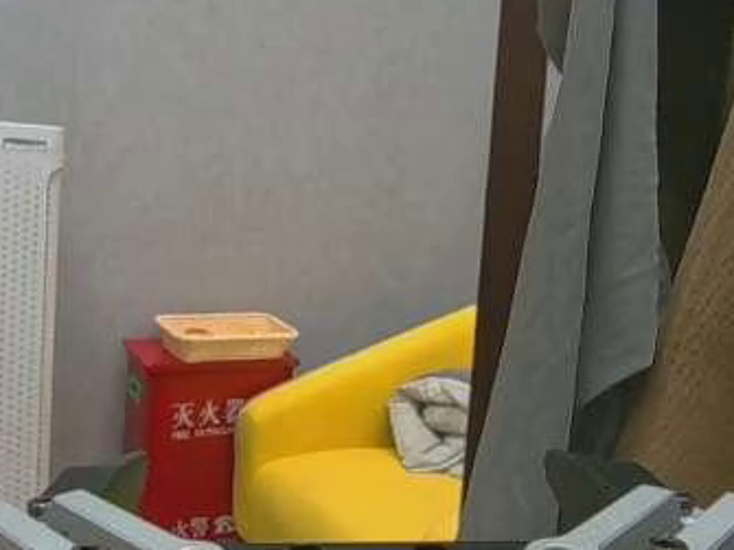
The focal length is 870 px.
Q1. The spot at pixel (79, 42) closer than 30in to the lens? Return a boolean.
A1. false

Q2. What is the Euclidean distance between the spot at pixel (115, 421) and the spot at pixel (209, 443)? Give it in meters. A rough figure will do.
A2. ~0.23m

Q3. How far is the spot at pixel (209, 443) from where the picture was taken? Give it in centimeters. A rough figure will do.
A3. ~159cm

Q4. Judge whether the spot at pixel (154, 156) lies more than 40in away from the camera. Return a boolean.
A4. true

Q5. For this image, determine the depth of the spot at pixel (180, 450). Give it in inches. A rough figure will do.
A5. ~62in

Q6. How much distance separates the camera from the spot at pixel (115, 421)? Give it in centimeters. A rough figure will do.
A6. ~169cm

